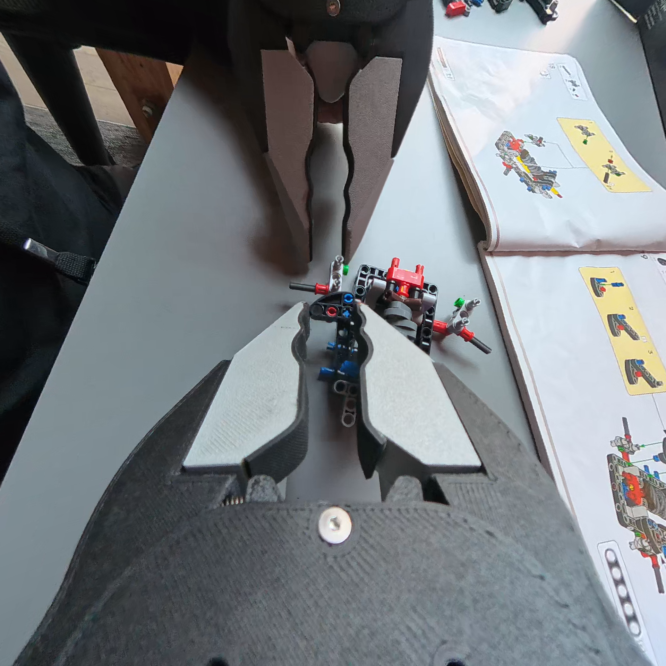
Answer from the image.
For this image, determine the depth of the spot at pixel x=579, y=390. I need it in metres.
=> 0.19 metres
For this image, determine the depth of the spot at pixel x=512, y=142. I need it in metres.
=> 0.25 metres
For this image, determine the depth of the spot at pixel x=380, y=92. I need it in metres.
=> 0.14 metres
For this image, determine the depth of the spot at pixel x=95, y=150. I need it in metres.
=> 0.39 metres
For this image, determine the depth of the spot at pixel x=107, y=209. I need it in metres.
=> 0.27 metres
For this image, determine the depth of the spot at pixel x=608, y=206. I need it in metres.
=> 0.24 metres
